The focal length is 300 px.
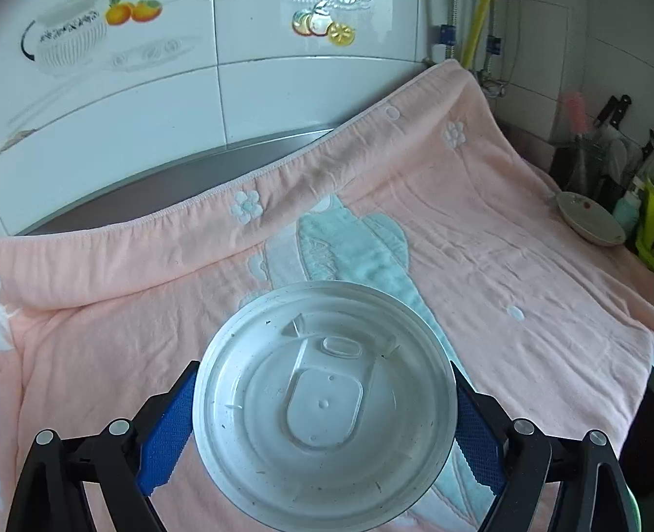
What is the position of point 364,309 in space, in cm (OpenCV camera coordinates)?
(1.4, 1.6, 11.2)

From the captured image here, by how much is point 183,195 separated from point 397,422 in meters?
0.339

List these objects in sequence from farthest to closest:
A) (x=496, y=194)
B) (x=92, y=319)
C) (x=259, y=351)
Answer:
1. (x=496, y=194)
2. (x=92, y=319)
3. (x=259, y=351)

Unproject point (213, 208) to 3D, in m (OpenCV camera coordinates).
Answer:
(-0.138, -0.072, 0.344)

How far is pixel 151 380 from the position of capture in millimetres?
224

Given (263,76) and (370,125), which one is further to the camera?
(370,125)

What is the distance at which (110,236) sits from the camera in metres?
0.281

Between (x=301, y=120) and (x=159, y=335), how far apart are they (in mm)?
327

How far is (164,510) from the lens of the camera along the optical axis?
5.47 inches

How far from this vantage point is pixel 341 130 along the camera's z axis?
38.8 cm

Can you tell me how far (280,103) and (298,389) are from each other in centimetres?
36.5

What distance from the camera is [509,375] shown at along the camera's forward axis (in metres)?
0.232

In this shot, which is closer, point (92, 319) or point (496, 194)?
point (92, 319)

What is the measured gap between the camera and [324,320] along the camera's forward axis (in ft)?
0.374

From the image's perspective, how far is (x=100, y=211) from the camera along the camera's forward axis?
27.9 cm

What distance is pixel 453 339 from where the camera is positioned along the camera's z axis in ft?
0.881

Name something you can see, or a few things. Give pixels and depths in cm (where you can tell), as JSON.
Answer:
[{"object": "clear plastic lid", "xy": [326, 408]}, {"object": "worktop", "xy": [203, 169], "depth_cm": 33.6}, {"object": "pink towel", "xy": [490, 269], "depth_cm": 34.5}, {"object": "white tiled wall", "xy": [125, 99], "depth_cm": 24.0}, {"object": "shallow plate", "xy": [590, 218]}]

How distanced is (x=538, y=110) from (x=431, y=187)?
40.4 centimetres
